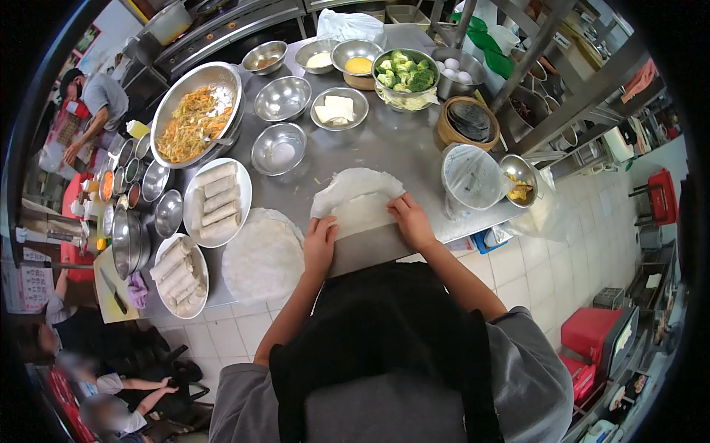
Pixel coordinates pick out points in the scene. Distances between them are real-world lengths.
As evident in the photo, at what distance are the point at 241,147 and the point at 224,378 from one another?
0.616m

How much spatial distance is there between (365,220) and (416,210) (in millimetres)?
125

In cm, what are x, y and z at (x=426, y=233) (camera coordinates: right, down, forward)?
(16.3, 0.6, 45.4)

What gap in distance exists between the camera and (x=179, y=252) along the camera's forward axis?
471 mm

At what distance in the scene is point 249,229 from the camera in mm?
571

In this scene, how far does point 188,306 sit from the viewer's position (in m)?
0.510

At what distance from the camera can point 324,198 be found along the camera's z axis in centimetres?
56.1

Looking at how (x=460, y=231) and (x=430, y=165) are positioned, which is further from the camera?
(x=430, y=165)

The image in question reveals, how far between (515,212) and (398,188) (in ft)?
1.230

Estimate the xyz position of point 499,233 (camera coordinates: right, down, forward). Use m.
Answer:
(0.577, 0.012, 0.735)

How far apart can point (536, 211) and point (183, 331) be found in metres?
2.379

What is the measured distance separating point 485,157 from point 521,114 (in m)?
0.283

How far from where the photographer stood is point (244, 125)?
0.625 metres

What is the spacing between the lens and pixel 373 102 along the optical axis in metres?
0.622

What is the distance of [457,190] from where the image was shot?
48.6 cm

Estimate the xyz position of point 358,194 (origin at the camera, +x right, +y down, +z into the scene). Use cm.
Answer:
(2.5, -8.8, 55.7)

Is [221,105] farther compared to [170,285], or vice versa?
[221,105]

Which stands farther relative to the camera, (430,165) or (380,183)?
(430,165)

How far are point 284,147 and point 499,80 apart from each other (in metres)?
0.695

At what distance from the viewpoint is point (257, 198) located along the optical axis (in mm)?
607

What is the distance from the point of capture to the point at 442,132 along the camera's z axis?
0.551 metres
